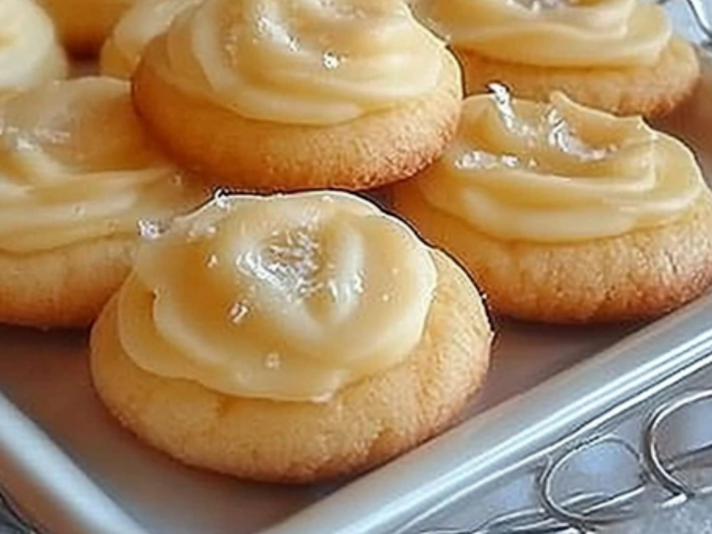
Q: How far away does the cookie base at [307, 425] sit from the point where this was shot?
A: about 395 millimetres
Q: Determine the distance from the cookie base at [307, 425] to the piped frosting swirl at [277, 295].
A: about 20 millimetres
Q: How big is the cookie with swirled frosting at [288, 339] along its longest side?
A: about 60 millimetres
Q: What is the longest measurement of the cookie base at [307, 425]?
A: about 56 millimetres
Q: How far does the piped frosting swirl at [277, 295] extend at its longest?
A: about 48 millimetres
